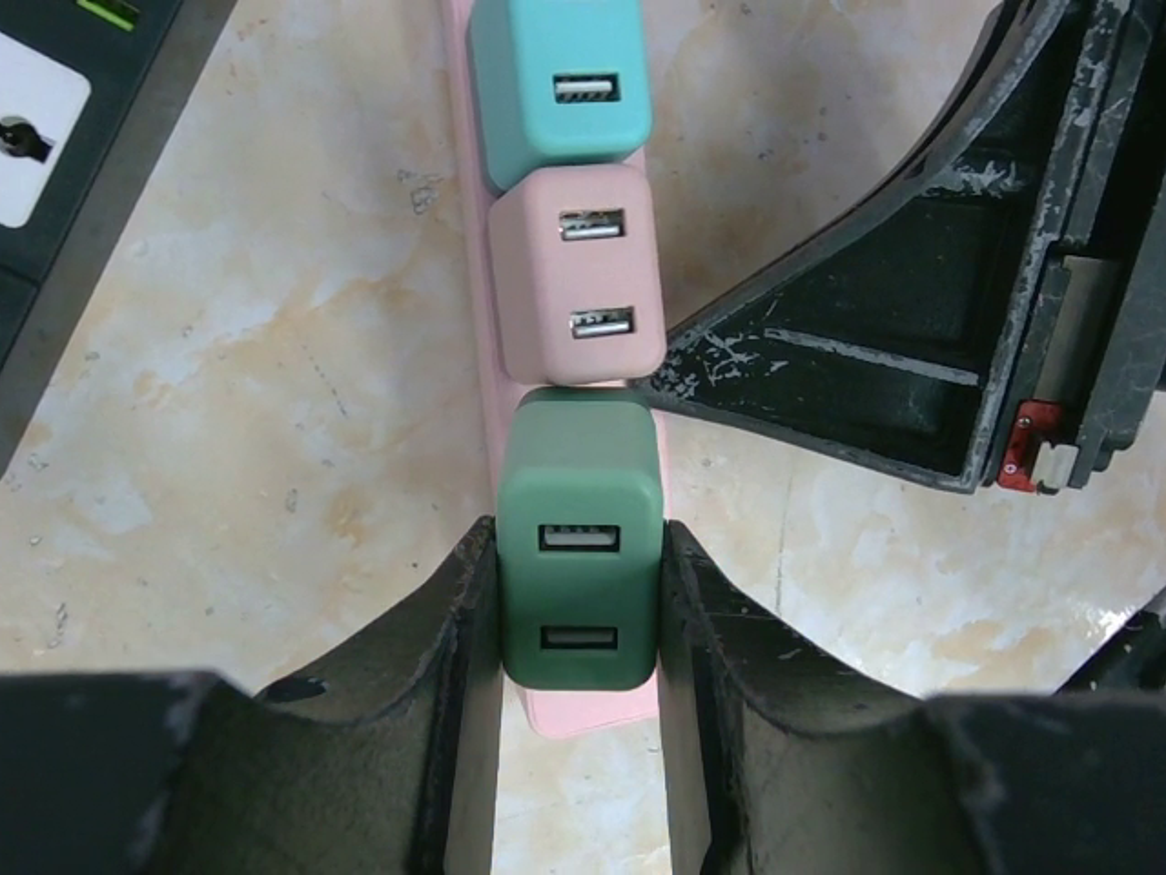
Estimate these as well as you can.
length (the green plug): 2 inches.
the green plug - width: 1 inch.
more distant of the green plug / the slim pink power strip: The slim pink power strip.
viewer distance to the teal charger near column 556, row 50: 5 inches.
